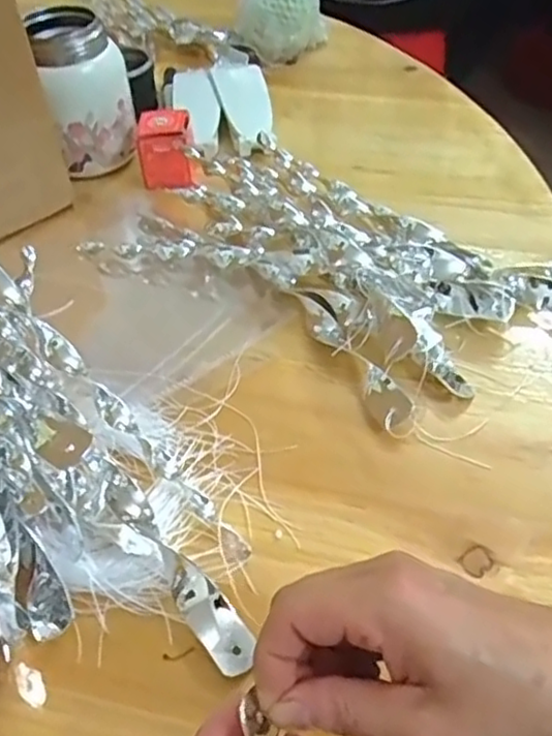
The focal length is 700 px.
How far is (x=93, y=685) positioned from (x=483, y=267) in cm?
37.2

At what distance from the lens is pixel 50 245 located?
0.578 metres

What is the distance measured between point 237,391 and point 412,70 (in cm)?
46.7

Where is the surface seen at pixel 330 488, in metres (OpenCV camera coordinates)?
(0.033, 0.072, 0.418)

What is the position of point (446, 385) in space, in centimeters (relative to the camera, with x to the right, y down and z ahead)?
(10.9, 1.1, 45.0)

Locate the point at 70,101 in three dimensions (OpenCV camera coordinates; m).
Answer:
(-0.172, -0.223, 0.588)

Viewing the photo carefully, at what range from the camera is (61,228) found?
0.598m

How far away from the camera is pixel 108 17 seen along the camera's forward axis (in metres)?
0.840

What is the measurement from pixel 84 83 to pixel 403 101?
31.6cm

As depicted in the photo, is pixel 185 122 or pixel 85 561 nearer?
pixel 85 561

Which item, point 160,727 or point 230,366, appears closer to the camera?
point 160,727

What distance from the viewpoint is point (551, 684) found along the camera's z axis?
9.09 inches

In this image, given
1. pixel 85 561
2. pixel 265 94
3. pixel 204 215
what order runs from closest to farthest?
pixel 85 561 → pixel 204 215 → pixel 265 94

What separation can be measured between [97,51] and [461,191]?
330mm

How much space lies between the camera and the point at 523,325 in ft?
1.608

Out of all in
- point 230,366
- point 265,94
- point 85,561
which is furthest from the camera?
point 265,94

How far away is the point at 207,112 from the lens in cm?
67.1

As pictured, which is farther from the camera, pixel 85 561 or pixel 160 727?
pixel 85 561

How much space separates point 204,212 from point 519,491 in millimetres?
346

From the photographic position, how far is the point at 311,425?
450mm

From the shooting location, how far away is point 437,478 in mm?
419

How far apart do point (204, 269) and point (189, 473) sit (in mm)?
199

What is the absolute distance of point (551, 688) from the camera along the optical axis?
9.08 inches
